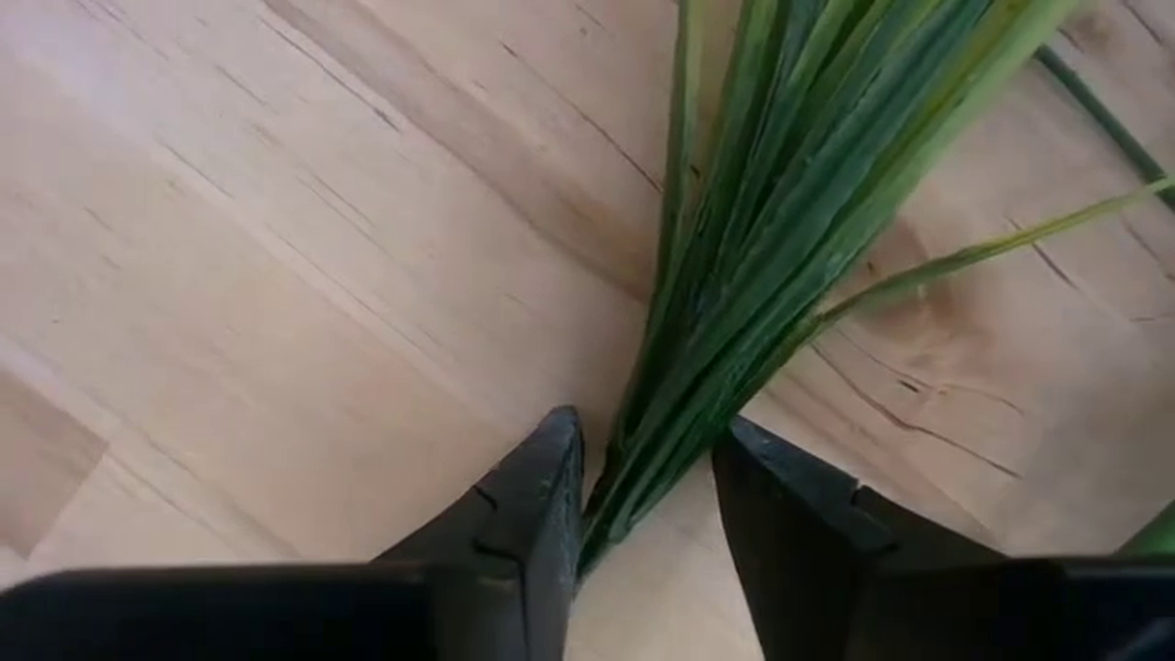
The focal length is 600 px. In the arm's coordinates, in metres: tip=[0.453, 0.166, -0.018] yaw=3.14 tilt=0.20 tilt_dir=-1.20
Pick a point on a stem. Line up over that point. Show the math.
Stem: pixel (641, 467)
Going straight down, the gripper lands at: (657, 431)
Gap right in the image ≈ -0.002 m
Gap up in the image ≈ -0.001 m
Image right, in the arm's axes = (cos(yaw), sin(yaw)) = (cos(3.14), sin(3.14)) = (-1.000, 0.002)
Image up, in the arm's axes = (-sin(yaw), cos(yaw)) = (-0.002, -1.000)
Move = gap right · image right + gap up · image up = -0.002 · (-1.000, 0.002) + (-0.001) · (-0.002, -1.000) = (0.002, 0.001) m
Goal = tip + move = (0.453, 0.166) + (0.002, 0.001) = (0.455, 0.167) m
Length of the move = √(0.002² + 0.001²) = 0.002 m
Lined up to begin with (within 0.02 m)? 0.002 < 0.02, so yes
